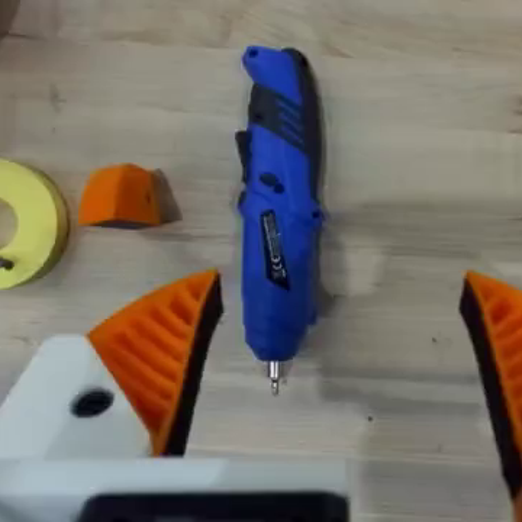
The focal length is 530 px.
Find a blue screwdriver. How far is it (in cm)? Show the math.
Position in the image: (279, 142)
Edges: (242, 220), (322, 220)
Span in the image = 322 - 242 = 80 px
Physical span ~ 5.2 cm
Depth = focal length * physical span / span in the image = 530 * 5.2 / 80 = 34.5 cm
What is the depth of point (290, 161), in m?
0.338
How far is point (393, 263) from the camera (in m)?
0.377
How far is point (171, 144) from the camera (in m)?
0.374
